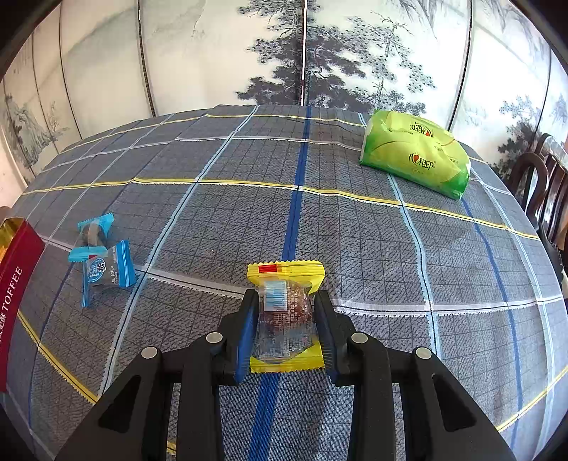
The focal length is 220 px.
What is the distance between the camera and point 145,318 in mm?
116

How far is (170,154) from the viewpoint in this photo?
254 mm

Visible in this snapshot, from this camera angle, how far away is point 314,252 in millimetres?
154

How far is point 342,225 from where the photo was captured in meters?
0.17

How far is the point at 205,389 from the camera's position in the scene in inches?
2.06

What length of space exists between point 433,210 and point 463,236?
0.140 ft

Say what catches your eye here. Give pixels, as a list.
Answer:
- yellow-edged clear snack packet (286, 312)

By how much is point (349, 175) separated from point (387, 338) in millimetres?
165

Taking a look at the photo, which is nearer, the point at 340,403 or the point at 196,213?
the point at 340,403

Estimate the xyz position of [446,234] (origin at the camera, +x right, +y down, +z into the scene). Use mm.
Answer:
(153, -6, 166)

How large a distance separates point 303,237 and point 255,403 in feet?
0.38

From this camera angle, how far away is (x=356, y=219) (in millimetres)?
173

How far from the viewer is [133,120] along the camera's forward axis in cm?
55.8

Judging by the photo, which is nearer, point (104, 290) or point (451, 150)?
point (104, 290)

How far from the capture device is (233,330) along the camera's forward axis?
0.272 feet

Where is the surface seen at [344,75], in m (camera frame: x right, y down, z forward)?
(0.152, -0.422, 0.424)

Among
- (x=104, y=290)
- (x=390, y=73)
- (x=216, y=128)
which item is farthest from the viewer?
(x=390, y=73)

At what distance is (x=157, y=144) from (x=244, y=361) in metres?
0.35
